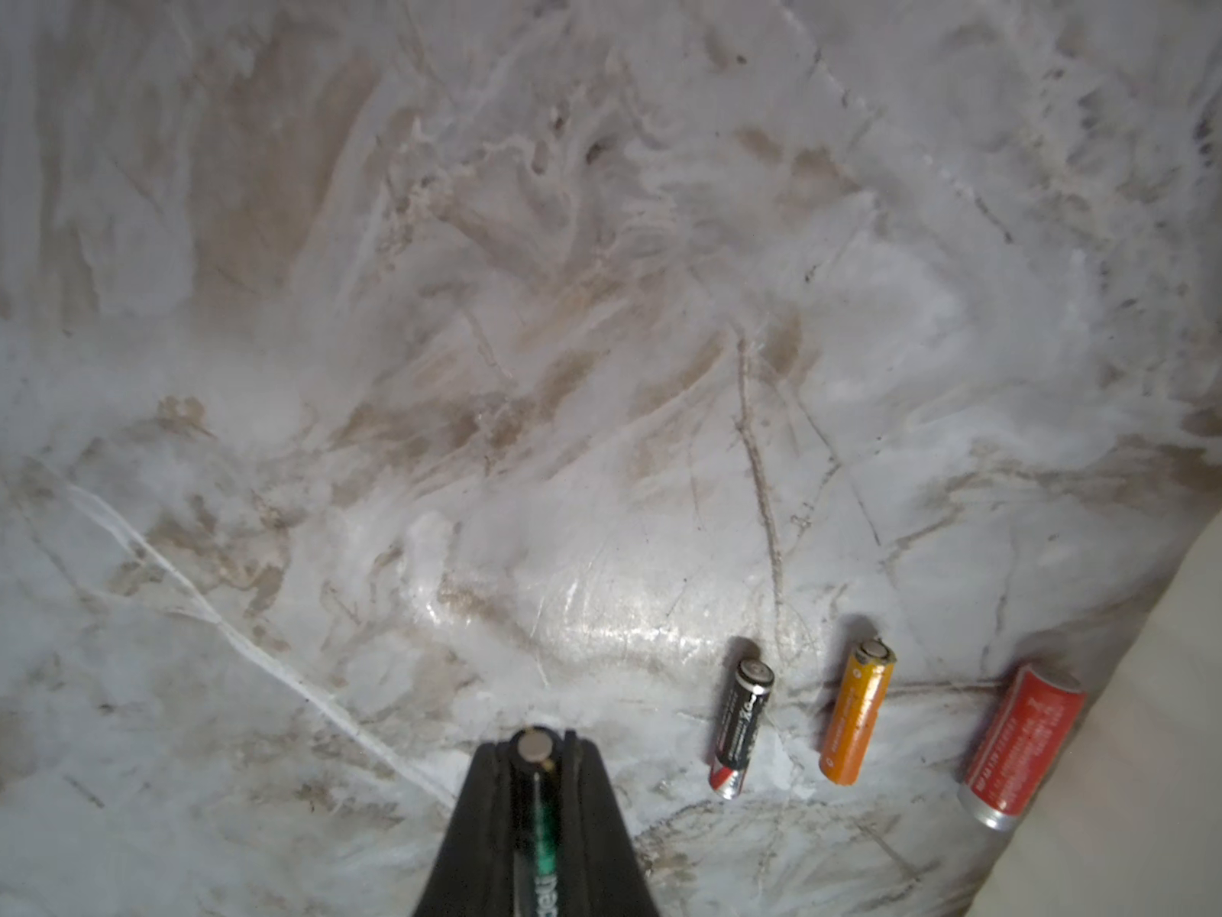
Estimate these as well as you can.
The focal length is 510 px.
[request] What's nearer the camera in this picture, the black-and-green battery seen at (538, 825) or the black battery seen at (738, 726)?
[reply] the black-and-green battery
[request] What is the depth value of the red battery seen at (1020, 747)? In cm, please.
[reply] 14.5 cm
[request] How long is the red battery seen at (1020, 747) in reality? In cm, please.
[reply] 4.9 cm
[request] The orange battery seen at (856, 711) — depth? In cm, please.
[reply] 14.6 cm
